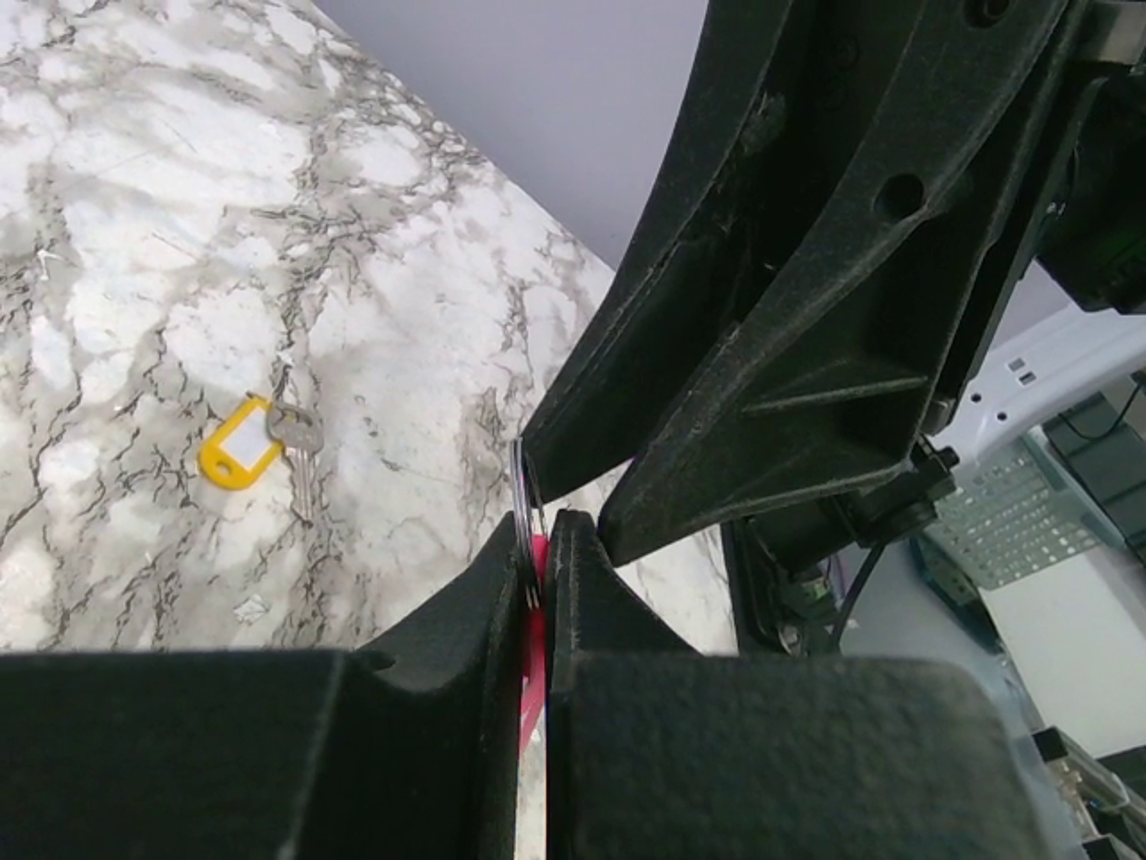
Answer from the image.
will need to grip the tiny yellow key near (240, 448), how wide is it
Approximately 2.2 cm
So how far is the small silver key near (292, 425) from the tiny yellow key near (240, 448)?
Approximately 2.7 cm
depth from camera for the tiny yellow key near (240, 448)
Approximately 26.3 cm
